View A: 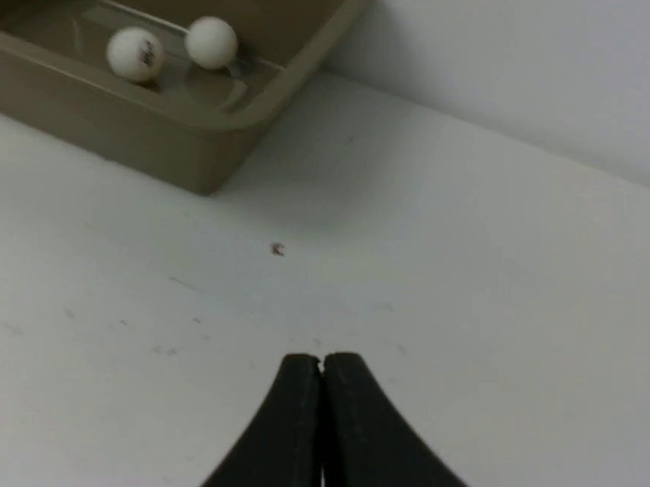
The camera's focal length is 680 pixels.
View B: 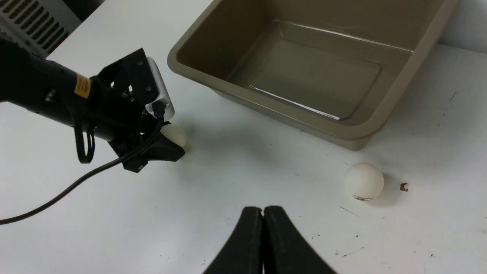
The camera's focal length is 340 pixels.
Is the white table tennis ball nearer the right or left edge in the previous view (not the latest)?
left
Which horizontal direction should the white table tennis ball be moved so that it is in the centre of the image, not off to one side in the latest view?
left
